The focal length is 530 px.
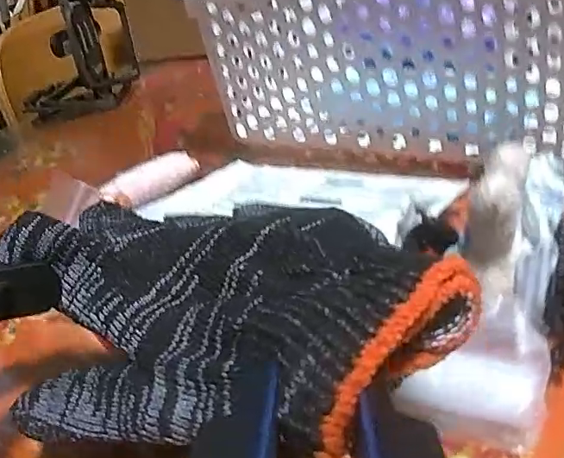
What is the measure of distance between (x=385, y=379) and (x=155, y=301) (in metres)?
0.087

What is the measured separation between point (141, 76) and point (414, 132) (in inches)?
17.42

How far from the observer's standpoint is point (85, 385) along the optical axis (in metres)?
0.156

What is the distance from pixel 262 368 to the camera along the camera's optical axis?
0.374 feet

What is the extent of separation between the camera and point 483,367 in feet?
0.547

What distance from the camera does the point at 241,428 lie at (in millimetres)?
93

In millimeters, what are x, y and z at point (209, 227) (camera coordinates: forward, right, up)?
(184, -25, 1)

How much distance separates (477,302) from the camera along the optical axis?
132 mm

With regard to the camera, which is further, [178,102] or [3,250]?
[178,102]

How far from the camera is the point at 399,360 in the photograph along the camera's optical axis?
4.94 inches

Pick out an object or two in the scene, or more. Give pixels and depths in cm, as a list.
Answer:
- orange cuff (389, 334): 11.3 cm

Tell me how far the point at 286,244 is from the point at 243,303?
0.023 metres

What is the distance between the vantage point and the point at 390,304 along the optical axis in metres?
0.117

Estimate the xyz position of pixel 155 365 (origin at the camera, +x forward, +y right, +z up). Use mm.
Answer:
(152, -38, -41)

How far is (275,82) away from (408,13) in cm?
10.1

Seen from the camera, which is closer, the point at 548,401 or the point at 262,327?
the point at 262,327

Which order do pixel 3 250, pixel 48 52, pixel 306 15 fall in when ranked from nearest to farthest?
1. pixel 3 250
2. pixel 306 15
3. pixel 48 52

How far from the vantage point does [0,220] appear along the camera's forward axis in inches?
14.48
